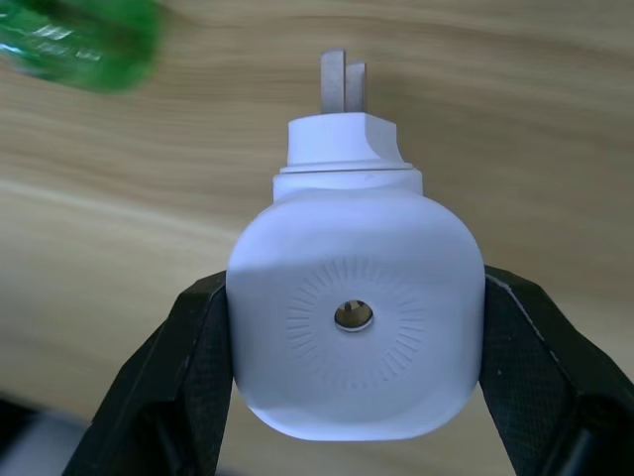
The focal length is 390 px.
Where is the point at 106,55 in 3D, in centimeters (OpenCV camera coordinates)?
(-6.5, -5.7, 11.7)

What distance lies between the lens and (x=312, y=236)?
7.9 centimetres

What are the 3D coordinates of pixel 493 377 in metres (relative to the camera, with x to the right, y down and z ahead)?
(0.038, 0.030, 0.084)

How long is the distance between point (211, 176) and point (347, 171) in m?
0.070

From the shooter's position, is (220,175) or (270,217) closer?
(270,217)

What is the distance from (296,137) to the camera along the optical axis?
3.32 inches

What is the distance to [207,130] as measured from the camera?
13.1cm

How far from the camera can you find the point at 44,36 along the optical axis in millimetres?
108

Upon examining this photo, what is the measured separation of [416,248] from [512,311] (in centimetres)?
2.2

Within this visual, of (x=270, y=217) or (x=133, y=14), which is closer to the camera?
(x=270, y=217)

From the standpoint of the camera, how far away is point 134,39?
0.120m

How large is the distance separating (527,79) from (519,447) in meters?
0.096

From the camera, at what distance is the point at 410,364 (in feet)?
0.272

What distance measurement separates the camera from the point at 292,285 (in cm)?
8.1

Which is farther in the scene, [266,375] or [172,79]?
[172,79]

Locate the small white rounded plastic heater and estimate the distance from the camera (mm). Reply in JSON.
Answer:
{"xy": [355, 317], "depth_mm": 86}

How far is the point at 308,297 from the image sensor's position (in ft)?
0.267

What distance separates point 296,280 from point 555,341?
48 millimetres
